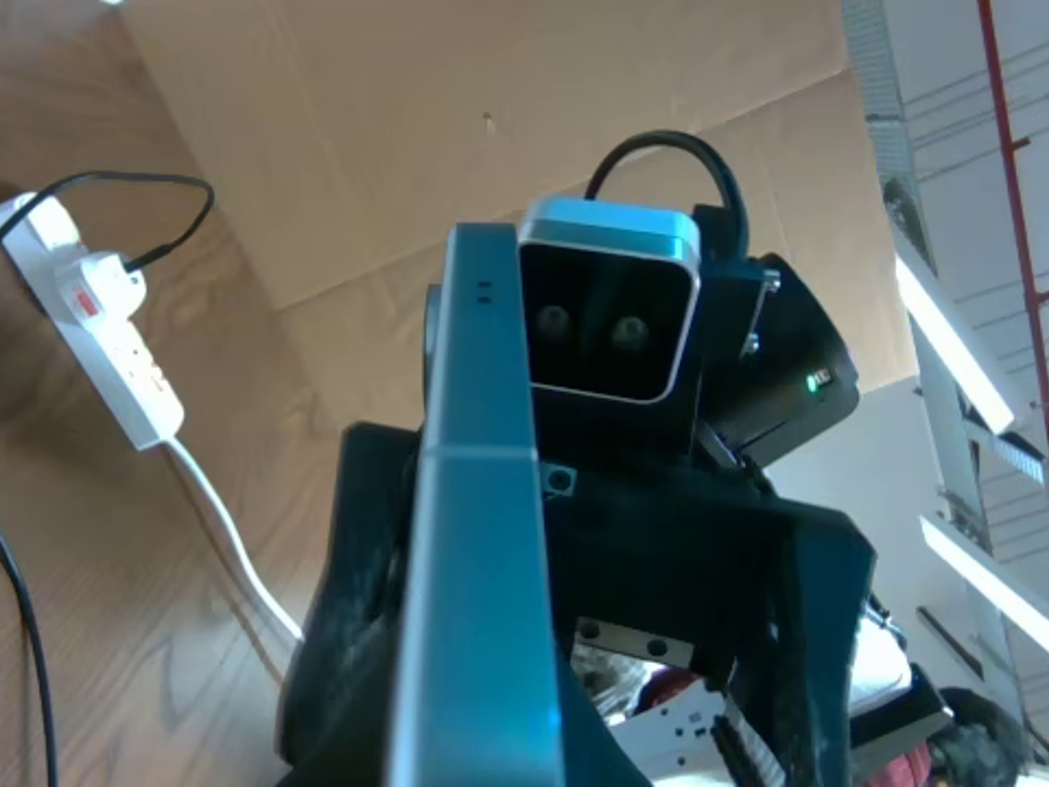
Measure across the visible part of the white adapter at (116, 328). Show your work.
True size ≈ 19.3 cm
Edges: (36, 208), (181, 425)
Size in pixels = √((181 − 36)² + (425 − 208)²) = 261 px
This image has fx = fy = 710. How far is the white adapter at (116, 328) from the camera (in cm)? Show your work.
Depth = focal length × true size / size in pixels = 710 × 19.3 / 261 = 52.5 cm
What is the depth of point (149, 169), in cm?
77.0
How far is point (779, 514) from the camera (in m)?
0.174
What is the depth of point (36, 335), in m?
0.502
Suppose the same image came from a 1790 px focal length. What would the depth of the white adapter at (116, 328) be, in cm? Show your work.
Depth = focal length × true size / size in pixels = 1790 × 19.3 / 261 = 132.4 cm
